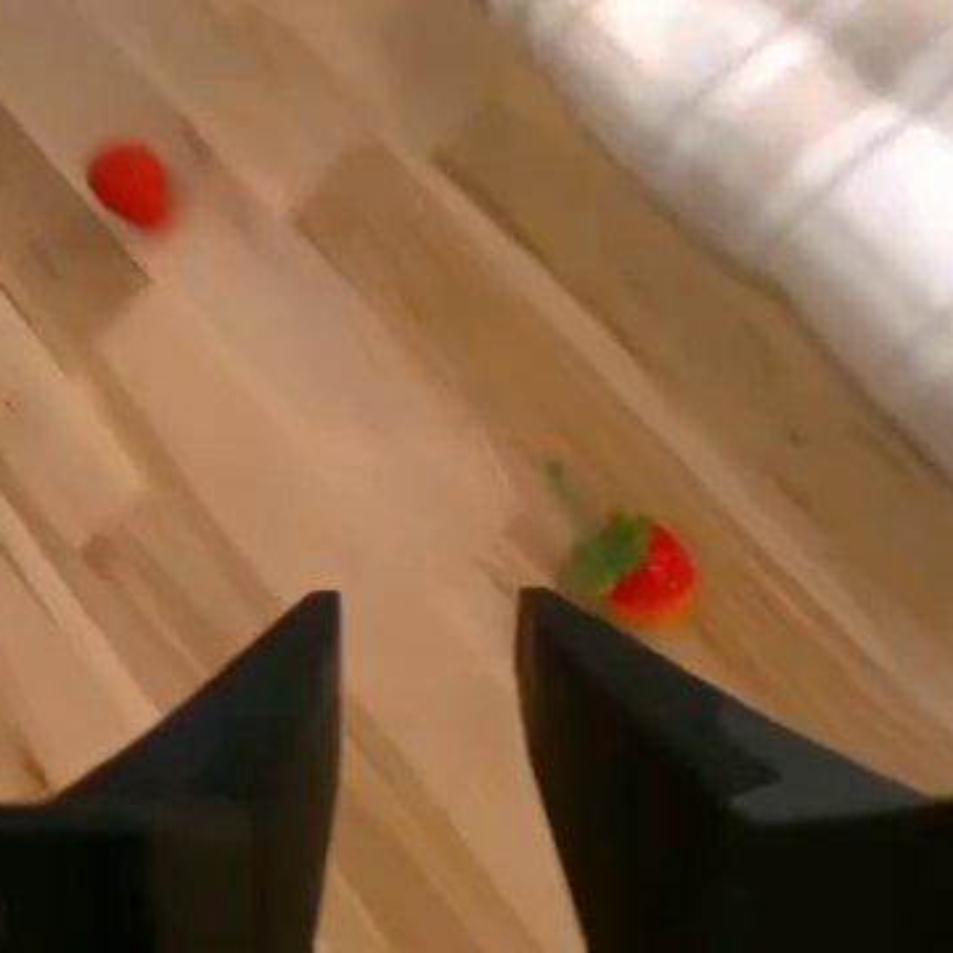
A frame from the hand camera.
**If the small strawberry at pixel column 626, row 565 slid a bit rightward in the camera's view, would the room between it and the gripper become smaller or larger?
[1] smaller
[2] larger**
2

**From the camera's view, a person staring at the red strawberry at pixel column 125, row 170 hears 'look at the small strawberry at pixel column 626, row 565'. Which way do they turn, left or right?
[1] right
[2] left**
1

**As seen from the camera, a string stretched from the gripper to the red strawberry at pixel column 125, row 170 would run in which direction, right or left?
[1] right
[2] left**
2

